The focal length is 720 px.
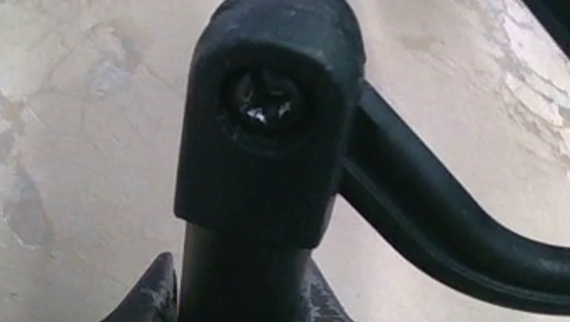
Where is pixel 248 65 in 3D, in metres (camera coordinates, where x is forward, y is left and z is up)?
(0.077, 0.004, 0.010)

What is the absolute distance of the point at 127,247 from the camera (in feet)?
0.80

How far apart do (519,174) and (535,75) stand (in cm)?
10.6

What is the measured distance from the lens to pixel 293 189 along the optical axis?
0.08 m

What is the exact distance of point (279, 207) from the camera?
82 millimetres

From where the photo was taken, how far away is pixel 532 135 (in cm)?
40.2

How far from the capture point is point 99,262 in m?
0.24

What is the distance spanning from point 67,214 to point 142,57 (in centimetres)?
9.2

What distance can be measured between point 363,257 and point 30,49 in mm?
157

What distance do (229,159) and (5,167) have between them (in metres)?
0.19

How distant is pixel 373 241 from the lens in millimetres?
296

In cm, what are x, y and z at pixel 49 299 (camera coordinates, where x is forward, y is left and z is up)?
(22.0, 7.2, -4.2)

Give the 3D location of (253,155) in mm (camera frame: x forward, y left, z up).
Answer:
(79, 4, 1)

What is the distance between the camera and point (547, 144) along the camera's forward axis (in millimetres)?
403

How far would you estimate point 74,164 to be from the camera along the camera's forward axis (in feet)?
0.84

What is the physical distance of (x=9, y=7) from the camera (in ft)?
0.97

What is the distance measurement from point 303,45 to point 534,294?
0.05 m
